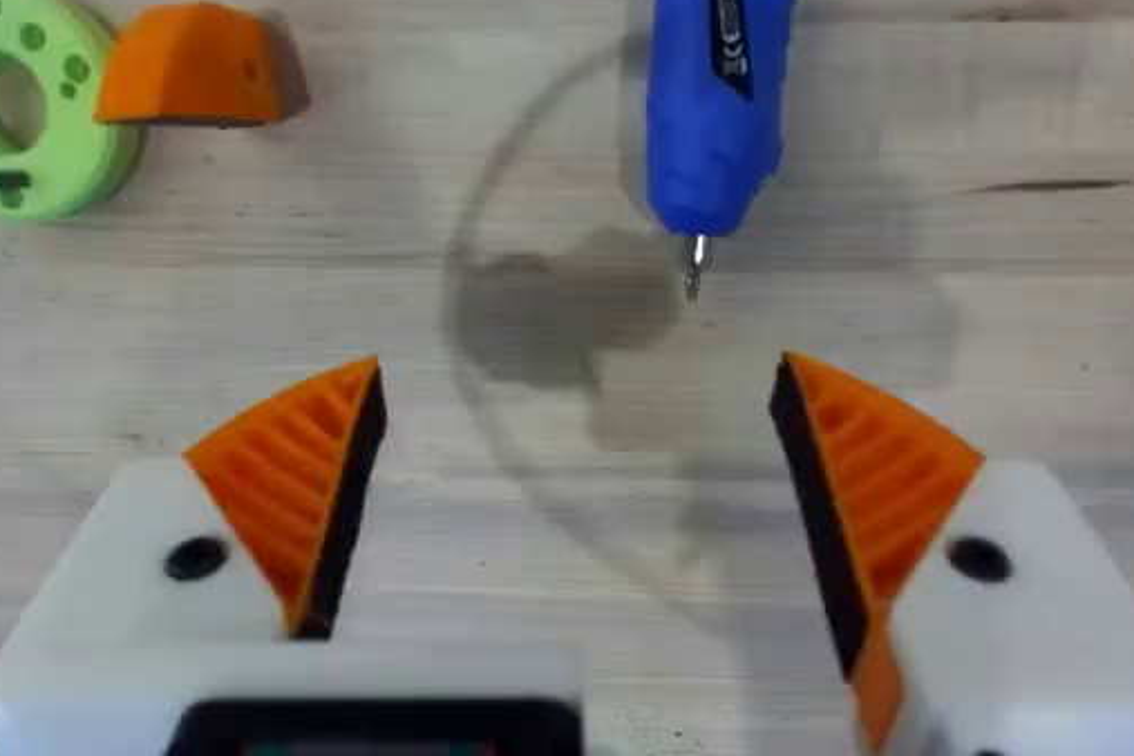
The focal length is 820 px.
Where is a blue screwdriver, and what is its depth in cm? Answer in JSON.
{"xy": [719, 86], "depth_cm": 26.5}
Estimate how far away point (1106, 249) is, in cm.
31.2
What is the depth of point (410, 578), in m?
0.365
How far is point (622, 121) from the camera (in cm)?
31.3
